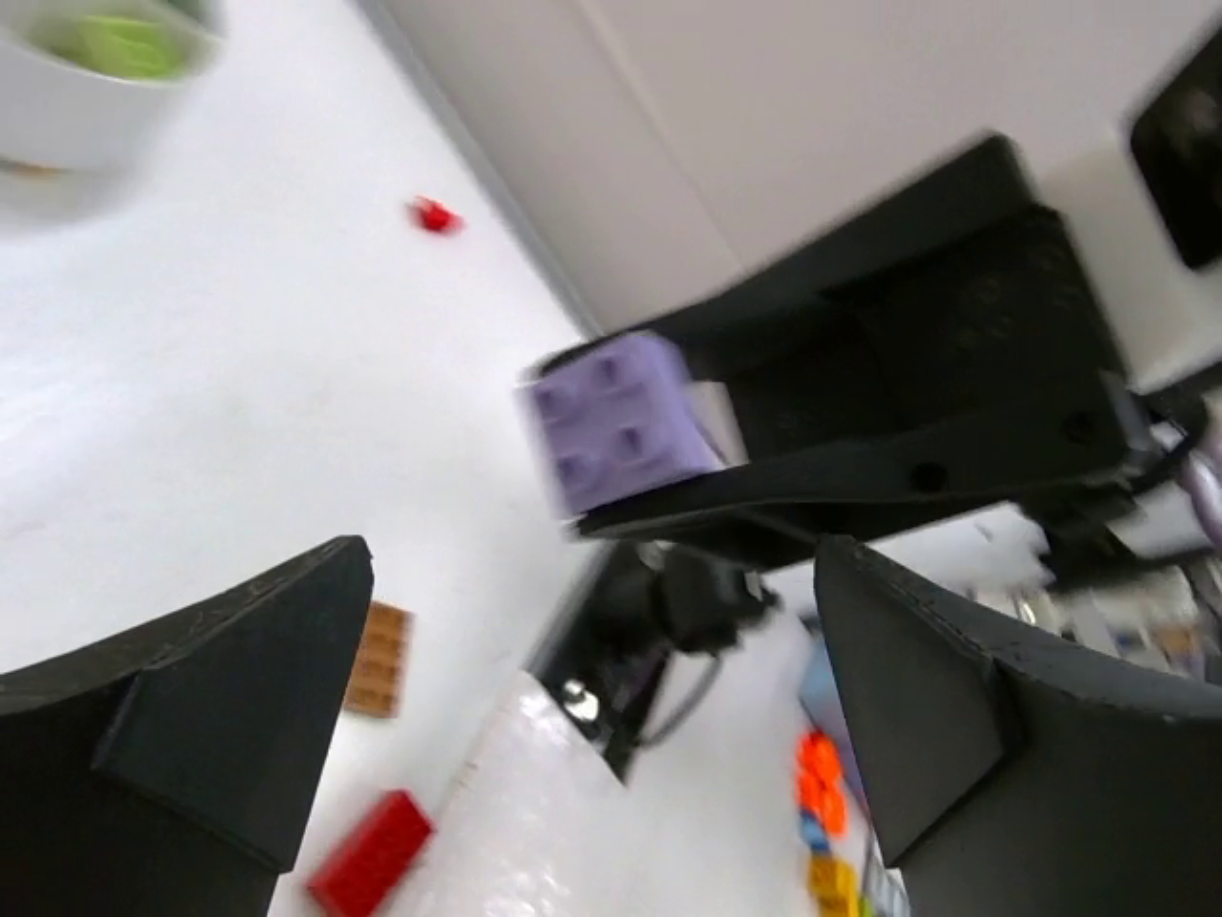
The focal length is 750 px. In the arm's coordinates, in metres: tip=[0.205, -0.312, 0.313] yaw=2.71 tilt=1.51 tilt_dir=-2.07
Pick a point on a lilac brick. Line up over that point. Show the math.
Lilac brick: at (613, 411)
Where the gripper would land: (82, 770)
Gap right in the picture ≈ -0.003 m
Gap up in the picture ≈ 0.028 m
Picture right, in the arm's axes = (cos(yaw), sin(yaw)) = (cos(2.71), sin(2.71)) = (-0.908, 0.418)
Picture up, in the arm's axes = (-sin(yaw), cos(yaw)) = (-0.418, -0.908)
Move = gap right × picture right + gap up × picture up = -0.003 × (-0.908, 0.418) + 0.028 × (-0.418, -0.908) = (-0.009, -0.027) m
Target = tip + move = (0.205, -0.312) + (-0.009, -0.027) = (0.196, -0.339) m
Length of the move = √((-0.009)² + (-0.027)²) = 0.028 m
Lined up already (within 0.02 m)? 0.028 ≥ 0.02, so no
